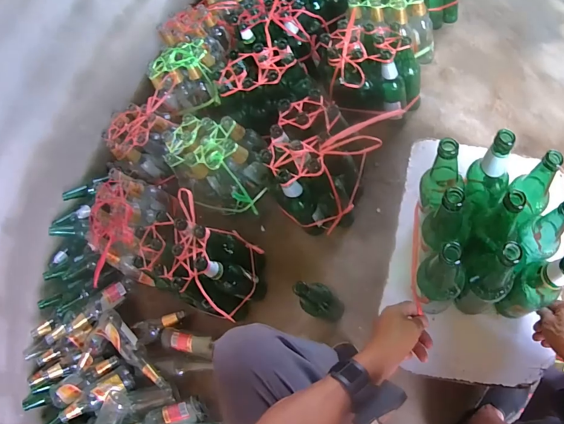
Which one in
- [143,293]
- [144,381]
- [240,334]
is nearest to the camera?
[240,334]

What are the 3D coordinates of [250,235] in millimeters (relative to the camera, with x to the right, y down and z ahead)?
(-86, 61, 1009)

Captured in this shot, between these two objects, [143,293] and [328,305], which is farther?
[143,293]

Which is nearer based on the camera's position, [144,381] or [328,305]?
[328,305]

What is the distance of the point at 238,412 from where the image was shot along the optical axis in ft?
1.329

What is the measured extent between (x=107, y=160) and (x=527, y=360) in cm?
139.6

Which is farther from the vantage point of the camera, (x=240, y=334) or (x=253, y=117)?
(x=253, y=117)

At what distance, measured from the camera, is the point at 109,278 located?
1066 millimetres

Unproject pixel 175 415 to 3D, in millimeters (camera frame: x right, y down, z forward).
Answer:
(-297, 482, 810)

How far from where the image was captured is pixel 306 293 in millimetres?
647

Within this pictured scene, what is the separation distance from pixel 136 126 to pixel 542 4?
4.939 ft

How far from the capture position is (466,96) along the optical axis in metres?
0.981

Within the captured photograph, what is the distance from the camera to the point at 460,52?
105.7 cm

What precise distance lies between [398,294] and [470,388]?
1.229 ft

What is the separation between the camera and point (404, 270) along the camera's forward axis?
23.72 inches

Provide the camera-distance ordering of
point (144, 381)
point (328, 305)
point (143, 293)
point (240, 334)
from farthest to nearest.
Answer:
1. point (143, 293)
2. point (144, 381)
3. point (328, 305)
4. point (240, 334)

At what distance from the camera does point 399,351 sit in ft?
1.466

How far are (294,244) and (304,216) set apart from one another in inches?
5.12

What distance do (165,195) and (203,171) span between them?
0.198 m

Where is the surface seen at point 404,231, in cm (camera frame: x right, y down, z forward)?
(21.8, 3.4, 63.9)

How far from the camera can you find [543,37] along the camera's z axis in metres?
1.002

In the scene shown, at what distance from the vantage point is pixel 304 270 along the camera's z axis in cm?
93.2

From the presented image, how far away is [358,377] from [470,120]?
0.835 meters
